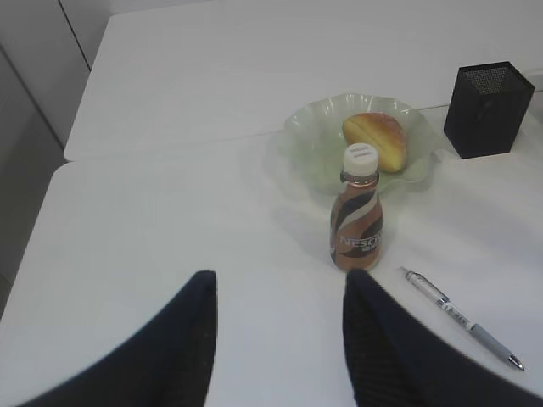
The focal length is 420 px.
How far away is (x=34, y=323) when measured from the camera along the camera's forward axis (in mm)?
481

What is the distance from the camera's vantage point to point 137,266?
0.523 metres

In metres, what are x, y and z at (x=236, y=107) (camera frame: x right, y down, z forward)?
(-0.065, -0.149, 0.752)

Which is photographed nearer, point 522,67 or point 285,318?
point 285,318

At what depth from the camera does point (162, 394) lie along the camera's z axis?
67mm

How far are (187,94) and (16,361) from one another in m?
0.518

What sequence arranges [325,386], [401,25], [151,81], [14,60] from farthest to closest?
[14,60]
[401,25]
[151,81]
[325,386]

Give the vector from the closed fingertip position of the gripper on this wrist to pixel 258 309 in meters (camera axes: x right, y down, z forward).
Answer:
(-0.018, 0.101, 0.343)

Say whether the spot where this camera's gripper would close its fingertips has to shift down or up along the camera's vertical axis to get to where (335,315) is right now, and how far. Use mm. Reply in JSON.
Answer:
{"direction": "down", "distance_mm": 103}

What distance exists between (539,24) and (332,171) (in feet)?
1.979

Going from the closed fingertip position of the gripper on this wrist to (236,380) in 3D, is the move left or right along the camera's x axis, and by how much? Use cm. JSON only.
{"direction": "left", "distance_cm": 3.8}

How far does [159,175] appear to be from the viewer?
63.9 cm

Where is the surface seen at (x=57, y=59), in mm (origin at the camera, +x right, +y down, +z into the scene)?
(-605, -367, 1184)

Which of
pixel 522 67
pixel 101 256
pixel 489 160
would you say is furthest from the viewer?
pixel 522 67

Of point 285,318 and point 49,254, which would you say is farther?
point 49,254

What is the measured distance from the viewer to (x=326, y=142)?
0.642m

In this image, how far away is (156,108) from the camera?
0.774 metres

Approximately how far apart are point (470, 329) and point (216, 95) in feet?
1.873

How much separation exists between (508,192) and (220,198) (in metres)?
0.384

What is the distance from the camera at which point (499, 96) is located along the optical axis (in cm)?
52.8

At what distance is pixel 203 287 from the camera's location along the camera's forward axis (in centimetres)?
10.4

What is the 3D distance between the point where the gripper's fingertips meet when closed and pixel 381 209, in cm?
33.0

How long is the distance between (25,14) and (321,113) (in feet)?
2.972

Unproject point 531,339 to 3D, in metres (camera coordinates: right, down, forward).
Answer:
(0.254, 0.147, 0.412)

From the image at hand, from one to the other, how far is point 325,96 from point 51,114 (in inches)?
38.00

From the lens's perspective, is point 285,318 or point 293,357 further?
point 285,318

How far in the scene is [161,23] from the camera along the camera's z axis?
3.404 feet
